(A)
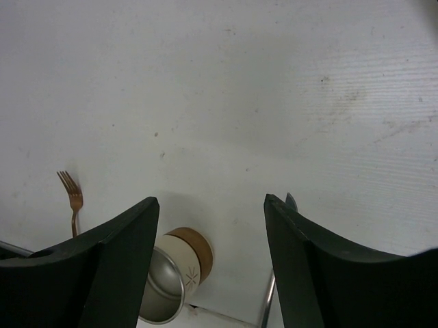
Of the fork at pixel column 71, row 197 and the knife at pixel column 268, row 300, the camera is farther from the fork.
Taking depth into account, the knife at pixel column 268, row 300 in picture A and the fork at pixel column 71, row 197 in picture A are thirty-one centimetres apart.
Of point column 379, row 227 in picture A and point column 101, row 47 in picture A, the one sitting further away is point column 101, row 47 in picture A.
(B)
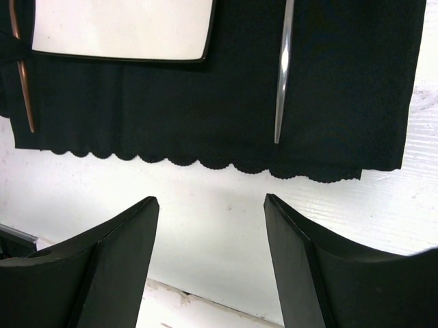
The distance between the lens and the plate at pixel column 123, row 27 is twenty-six centimetres.
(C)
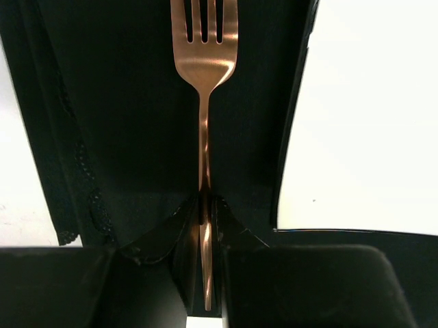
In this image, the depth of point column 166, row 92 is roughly thirteen centimetres.
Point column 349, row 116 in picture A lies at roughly twenty-five centimetres from the camera.
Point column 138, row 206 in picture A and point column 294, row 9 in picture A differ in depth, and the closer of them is point column 138, row 206 in picture A.
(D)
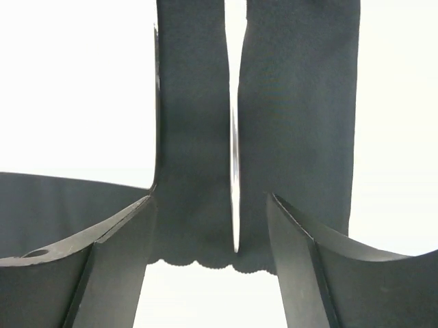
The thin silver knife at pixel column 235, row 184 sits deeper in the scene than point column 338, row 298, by seventeen centimetres.
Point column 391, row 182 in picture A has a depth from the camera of twenty-four centimetres.
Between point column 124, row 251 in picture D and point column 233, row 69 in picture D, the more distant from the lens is point column 233, row 69 in picture D.
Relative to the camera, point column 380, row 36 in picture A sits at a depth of twenty-four centimetres.
